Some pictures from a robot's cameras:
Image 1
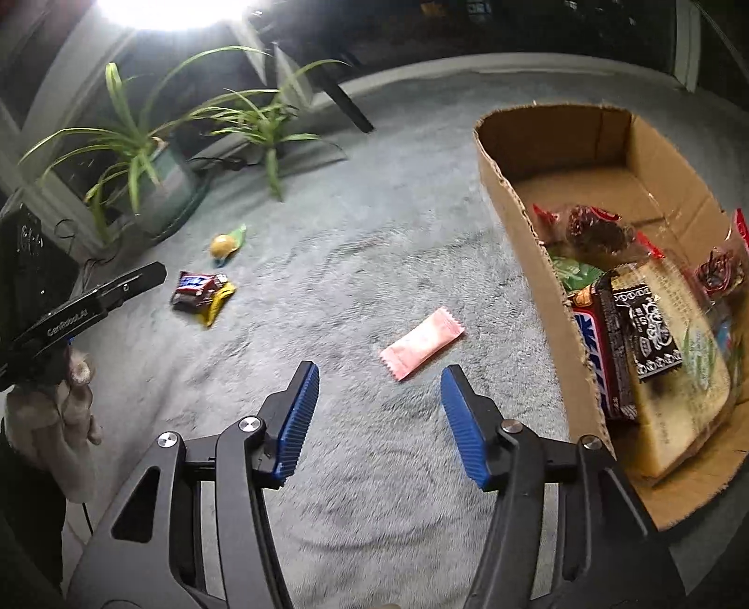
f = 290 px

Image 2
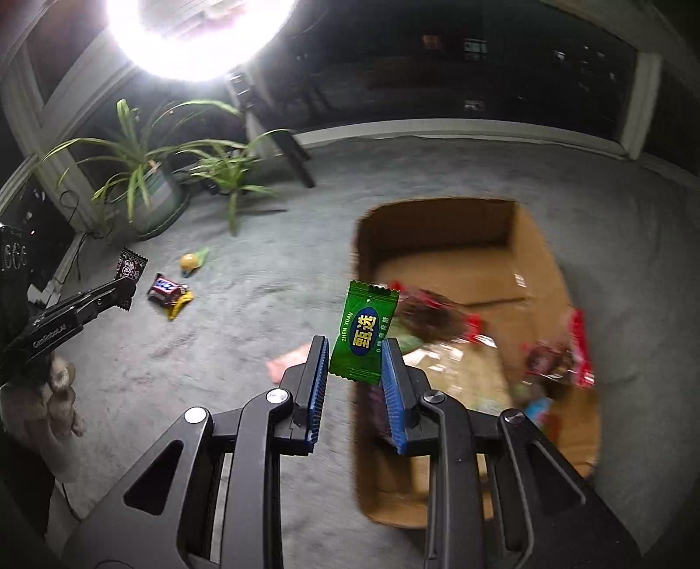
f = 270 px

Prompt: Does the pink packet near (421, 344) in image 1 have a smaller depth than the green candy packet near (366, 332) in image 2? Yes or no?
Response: No

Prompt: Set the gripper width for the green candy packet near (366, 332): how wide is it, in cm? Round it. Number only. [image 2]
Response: 2

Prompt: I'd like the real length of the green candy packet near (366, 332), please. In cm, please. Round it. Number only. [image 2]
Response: 5

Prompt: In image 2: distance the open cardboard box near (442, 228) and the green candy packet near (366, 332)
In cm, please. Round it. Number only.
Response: 18

